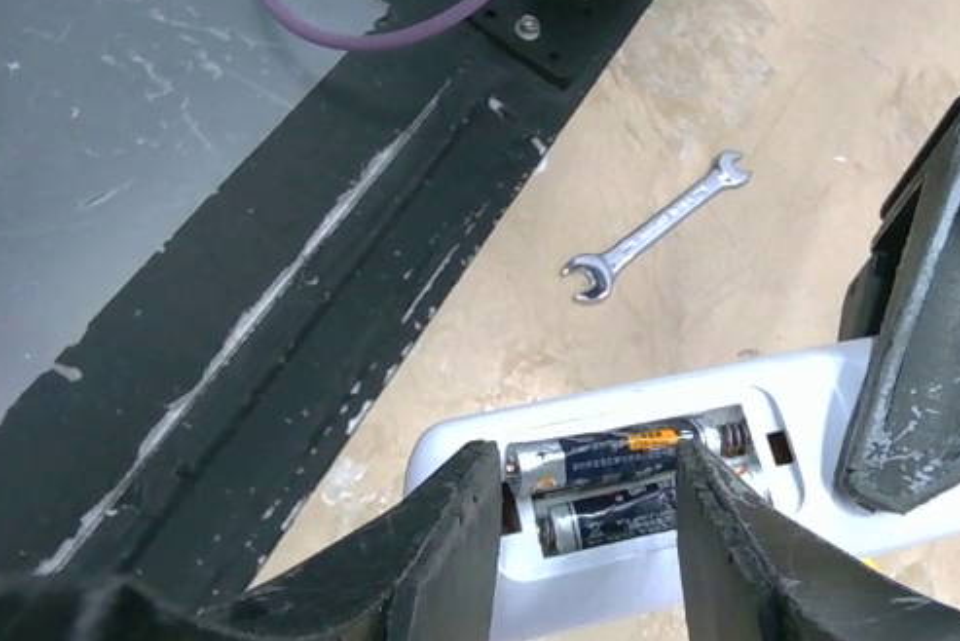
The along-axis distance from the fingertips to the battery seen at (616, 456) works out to 0.3 inches.
